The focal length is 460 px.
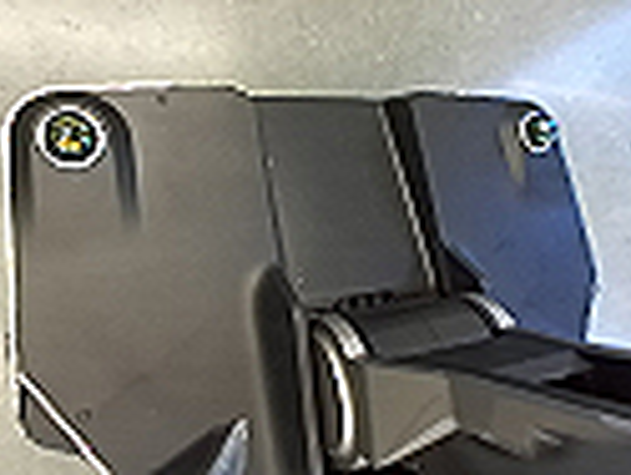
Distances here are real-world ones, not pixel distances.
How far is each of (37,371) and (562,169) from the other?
2.097 ft

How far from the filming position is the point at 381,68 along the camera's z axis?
88.4 centimetres

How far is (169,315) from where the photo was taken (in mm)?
402

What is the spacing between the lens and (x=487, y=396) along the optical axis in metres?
0.268

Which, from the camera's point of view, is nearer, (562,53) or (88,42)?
(88,42)

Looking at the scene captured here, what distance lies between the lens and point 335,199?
522 mm

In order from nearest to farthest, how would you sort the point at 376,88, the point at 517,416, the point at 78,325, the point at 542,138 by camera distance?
1. the point at 517,416
2. the point at 78,325
3. the point at 542,138
4. the point at 376,88

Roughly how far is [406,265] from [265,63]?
18.59 inches

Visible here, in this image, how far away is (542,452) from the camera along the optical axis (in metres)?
0.226

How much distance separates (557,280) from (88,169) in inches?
21.50

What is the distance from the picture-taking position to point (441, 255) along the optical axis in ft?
1.723

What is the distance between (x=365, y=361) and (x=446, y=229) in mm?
227

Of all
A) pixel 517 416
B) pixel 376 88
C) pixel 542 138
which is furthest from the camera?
pixel 376 88

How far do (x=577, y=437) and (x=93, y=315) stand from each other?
1.167 ft

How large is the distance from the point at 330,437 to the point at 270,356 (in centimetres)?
8.5

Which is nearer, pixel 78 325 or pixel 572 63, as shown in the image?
pixel 78 325

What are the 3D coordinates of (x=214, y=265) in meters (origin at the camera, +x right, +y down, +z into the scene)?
(-0.093, 0.026, 0.421)

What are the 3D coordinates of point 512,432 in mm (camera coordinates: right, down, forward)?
(101, 100, 237)

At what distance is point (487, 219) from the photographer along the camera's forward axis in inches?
21.82

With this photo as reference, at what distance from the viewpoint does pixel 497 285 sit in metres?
0.539

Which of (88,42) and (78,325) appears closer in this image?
(78,325)

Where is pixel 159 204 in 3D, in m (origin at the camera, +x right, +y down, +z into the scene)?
(-0.144, -0.030, 0.418)

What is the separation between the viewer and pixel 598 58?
111.6 cm
